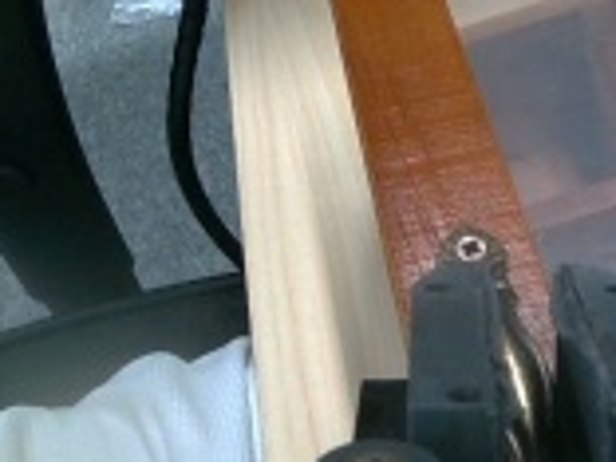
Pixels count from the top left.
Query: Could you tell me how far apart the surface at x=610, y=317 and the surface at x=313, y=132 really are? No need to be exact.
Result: 217 mm
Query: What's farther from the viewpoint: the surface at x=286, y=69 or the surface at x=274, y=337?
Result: the surface at x=286, y=69
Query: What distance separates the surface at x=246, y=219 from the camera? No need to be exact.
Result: 285 mm
